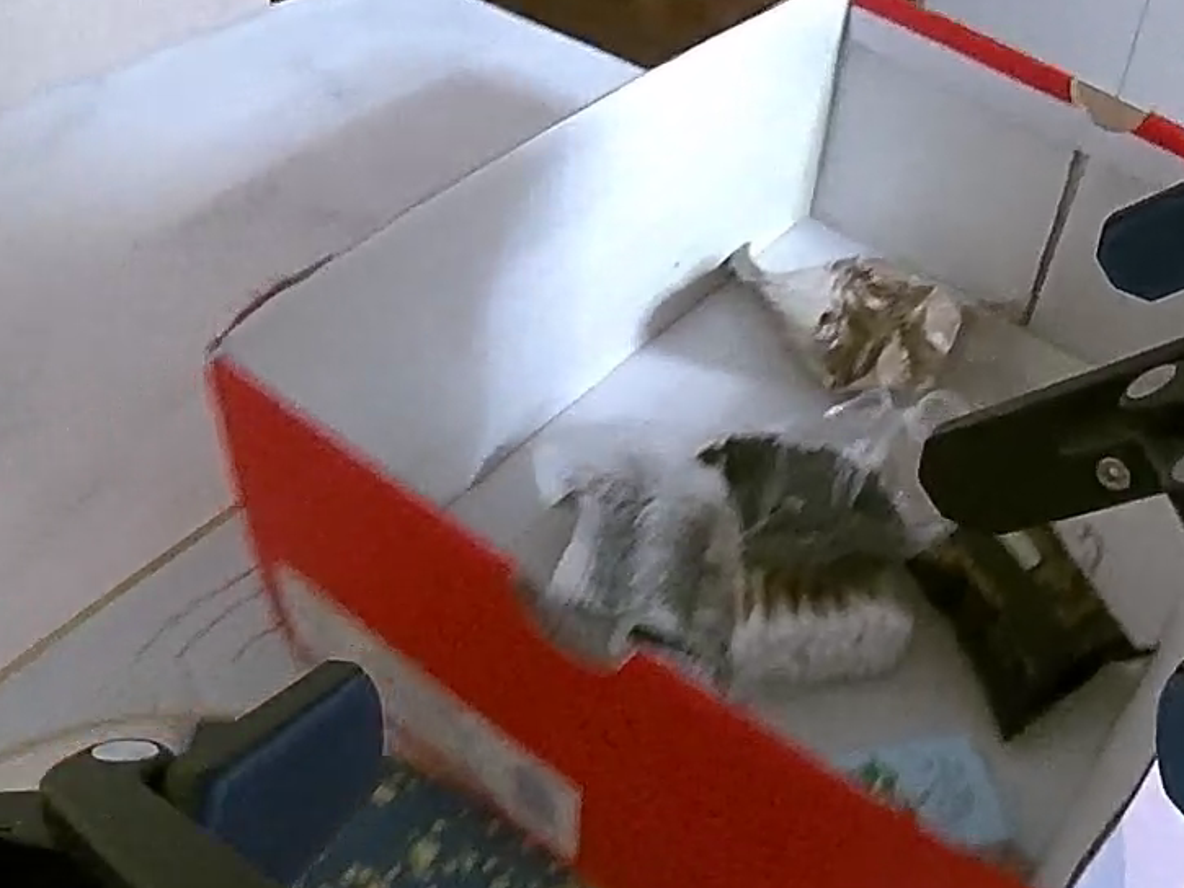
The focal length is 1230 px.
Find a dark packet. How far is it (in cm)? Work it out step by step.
Location: (1031, 617)
Endpoints: (961, 648), (1081, 566)
Size in the image = sqrt((1081 - 961)**2 + (648 - 566)**2) = 145 px
Physical size ~ 4.1 cm
Depth = focal length * physical size / size in the image = 1230 * 4.1 / 145 = 34.8 cm
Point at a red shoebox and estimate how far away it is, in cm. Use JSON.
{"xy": [717, 781], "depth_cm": 22.3}
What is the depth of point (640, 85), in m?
0.353
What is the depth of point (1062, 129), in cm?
41.4
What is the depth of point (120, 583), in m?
0.330
